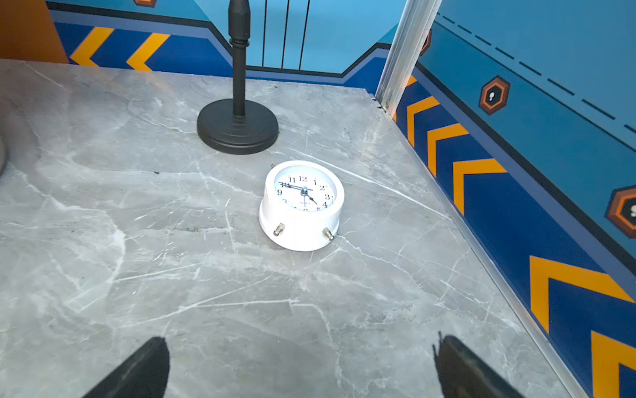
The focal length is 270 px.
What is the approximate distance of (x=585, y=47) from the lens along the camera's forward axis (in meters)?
0.29

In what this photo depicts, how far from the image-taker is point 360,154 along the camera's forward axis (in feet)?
1.35

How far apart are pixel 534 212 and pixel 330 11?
16.66 inches

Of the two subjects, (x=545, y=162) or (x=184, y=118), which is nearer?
(x=545, y=162)

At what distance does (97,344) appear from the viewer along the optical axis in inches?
7.47

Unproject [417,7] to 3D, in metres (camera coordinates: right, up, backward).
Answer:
(0.173, 0.315, -0.485)

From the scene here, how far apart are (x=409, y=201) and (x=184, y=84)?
0.40 metres

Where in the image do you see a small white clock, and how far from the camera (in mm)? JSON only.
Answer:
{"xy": [304, 202], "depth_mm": 271}

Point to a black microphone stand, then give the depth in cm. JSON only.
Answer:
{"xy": [237, 127], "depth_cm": 36.3}

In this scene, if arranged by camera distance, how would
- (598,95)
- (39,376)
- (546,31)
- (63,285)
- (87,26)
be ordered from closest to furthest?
(39,376) < (63,285) < (598,95) < (546,31) < (87,26)

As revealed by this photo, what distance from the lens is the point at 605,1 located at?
27.7cm

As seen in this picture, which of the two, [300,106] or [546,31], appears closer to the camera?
[546,31]

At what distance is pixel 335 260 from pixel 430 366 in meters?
0.11

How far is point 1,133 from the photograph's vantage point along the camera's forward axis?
0.965 ft

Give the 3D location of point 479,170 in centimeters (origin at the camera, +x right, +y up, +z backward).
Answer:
(23.1, 3.9, -40.8)

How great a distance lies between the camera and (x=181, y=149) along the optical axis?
34.0 centimetres

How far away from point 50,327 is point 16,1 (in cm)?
46.0

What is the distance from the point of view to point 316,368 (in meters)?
0.21

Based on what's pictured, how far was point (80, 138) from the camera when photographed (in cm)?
31.5
